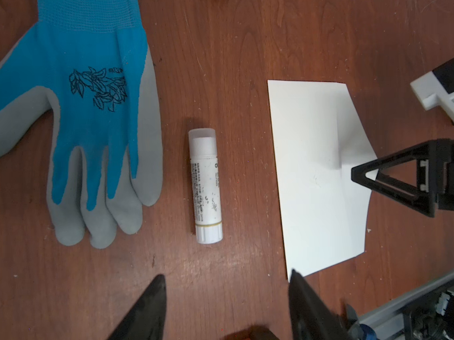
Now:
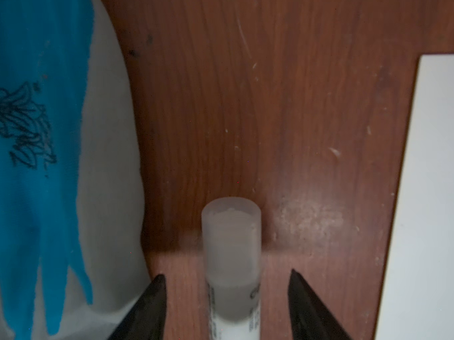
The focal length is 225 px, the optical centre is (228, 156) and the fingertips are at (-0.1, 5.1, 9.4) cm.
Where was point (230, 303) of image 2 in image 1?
[205, 170]
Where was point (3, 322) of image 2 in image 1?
[83, 188]
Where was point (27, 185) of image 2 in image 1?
[98, 117]
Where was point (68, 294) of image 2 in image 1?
[122, 172]
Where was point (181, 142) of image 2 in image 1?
[174, 105]
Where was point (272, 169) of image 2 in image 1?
[215, 119]
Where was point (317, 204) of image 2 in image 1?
[235, 135]
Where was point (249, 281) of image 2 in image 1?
[213, 160]
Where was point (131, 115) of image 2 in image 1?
[155, 88]
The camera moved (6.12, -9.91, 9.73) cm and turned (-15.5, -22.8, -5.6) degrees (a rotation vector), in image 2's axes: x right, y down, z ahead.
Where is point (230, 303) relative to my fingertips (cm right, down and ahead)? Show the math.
Same point in image 1: (205, 170)
Lens distortion: small
With the camera's turn undone = (205, 170) rotated by (15.5, 22.8, 5.6) degrees = (299, 109)
Disparity in y = 109 − 303 = -194 px
Pixels from centre = 109 − 156 = -47 px
Depth = (focal length × move down − pixels from centre × move ahead) / disparity = (225 × (-9.91) − (-47) × 9.73) / (-194) = (-2229.75 − (-457.31)) / (-194) = -1772.44 / (-194) = 9.1 cm
Right of the camera ≈ 0.1 cm
Down from the camera ≈ 5.6 cm
From the fingertips = (right, down, depth) − fingertips = (0.1, 5.6, 9.1) − (-0.1, 5.1, 9.4) = (0.2, 0.5, -0.3) cm
Between the fingers? yes
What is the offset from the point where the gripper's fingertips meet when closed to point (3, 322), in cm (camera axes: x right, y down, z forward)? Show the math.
Same point in image 1: (83, 188)
Lens distortion: small
With the camera's turn undone = (83, 188) rotated by (15.5, 22.8, 5.6) degrees = (189, 118)
Disparity in y = 118 − 322 = -204 px
Pixels from centre = 118 − 156 = -38 px
Depth = (focal length × move down − pixels from centre × move ahead) / disparity = (225 × (-9.91) − (-38) × 9.73) / (-204) = (-2229.75 − (-369.74)) / (-204) = -1860.01 / (-204) = 9.1 cm
Right of the camera ≈ -9.2 cm
Down from the camera ≈ 6.3 cm
From the fingertips = (right, down, depth) − fingertips = (-9.2, 6.3, 9.1) − (-0.1, 5.1, 9.4) = (-9.1, 1.2, -0.3) cm
Between the fingers? no
